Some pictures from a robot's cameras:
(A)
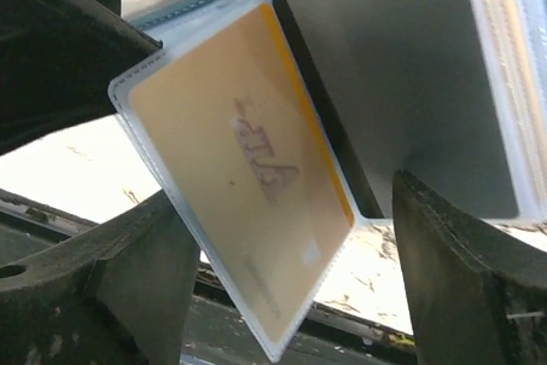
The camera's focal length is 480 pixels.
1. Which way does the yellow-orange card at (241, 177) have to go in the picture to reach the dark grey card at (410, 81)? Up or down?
up
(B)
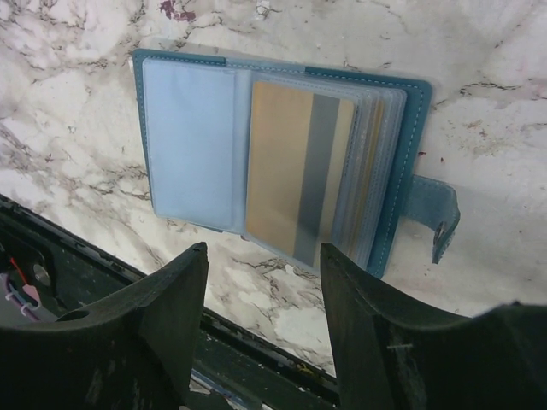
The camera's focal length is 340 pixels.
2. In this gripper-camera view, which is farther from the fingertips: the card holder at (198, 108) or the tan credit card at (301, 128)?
the card holder
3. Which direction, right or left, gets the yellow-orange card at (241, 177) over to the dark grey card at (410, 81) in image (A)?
right
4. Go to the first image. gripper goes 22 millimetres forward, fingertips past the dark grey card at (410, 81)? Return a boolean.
true
